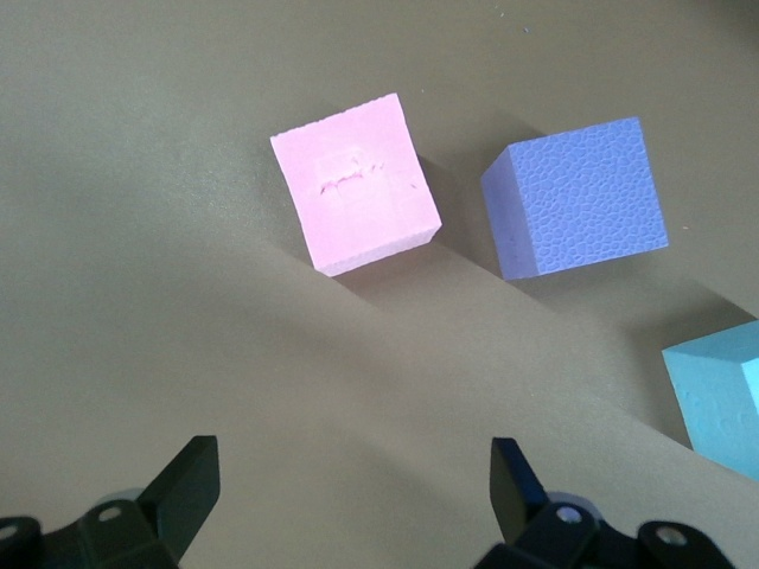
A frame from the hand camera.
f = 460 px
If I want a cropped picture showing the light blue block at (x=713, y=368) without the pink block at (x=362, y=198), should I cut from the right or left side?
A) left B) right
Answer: A
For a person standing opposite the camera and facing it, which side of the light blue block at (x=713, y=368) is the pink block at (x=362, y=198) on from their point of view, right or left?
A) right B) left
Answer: A
